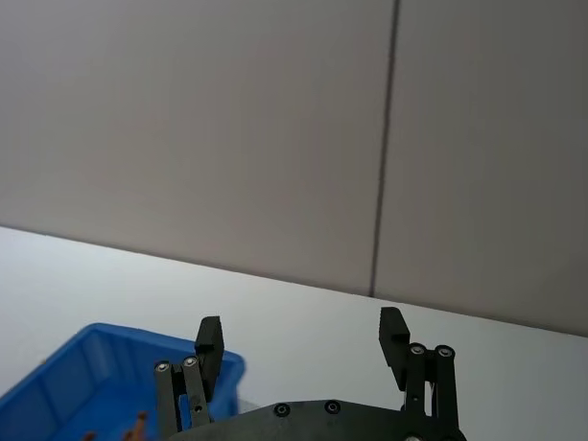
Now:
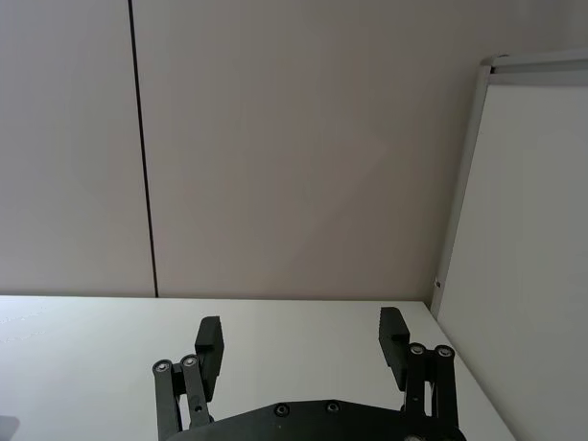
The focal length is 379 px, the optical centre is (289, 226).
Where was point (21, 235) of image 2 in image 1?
[253, 219]
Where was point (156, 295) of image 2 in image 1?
[371, 294]
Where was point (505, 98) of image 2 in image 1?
out of view
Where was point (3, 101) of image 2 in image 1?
[257, 88]
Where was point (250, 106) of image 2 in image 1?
[540, 89]
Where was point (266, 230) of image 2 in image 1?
[523, 245]
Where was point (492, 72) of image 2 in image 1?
out of view
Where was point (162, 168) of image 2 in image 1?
[406, 162]
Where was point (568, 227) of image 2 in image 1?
out of view
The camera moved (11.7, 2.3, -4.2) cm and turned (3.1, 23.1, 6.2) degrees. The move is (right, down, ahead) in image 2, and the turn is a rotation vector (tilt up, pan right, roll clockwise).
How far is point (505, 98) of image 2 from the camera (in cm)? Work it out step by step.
In image 1: out of view, so can't triangulate
Estimated depth: about 41.3 cm
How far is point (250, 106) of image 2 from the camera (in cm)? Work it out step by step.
In image 1: (540, 89)
Lens distortion: small
With the camera's turn undone = (540, 89) rotated by (-3.1, -23.1, -6.2) degrees = (345, 115)
Shift in x = 345 - 250 = 95 px
Pixels from centre = 345 - 289 = 56 px
Depth = (focal length * move right - pixels from centre * move ahead) / shift = (379 * 11.7 - 56 * (-4.2)) / 95 = (4434.3 - (-235.2)) / 95 = 4669.5 / 95 = 49.2 cm
